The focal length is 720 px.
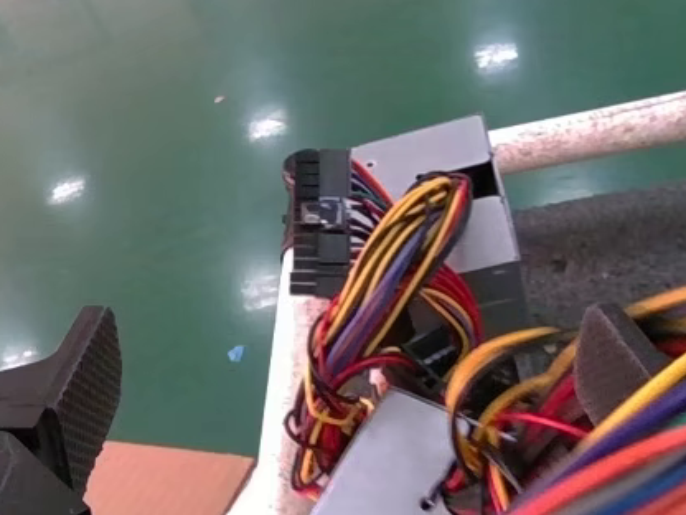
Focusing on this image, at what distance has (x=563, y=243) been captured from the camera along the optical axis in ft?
1.471

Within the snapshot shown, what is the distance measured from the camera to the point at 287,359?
0.358 metres

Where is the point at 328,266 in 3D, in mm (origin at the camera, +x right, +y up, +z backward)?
(-5, -3, -249)

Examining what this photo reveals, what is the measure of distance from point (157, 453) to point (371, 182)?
0.231 metres

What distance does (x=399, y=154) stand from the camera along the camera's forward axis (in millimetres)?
321

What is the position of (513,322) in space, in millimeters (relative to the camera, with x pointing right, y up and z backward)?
(66, -26, -286)

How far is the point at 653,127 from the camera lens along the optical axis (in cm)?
40.8

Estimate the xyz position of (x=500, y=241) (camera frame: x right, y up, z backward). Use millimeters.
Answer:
(57, 6, -269)

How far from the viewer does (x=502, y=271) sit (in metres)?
0.266

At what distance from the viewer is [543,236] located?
1.496 feet

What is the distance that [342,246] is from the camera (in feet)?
0.821

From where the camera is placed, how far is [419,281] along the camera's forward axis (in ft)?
0.780

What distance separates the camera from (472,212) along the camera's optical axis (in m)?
0.279
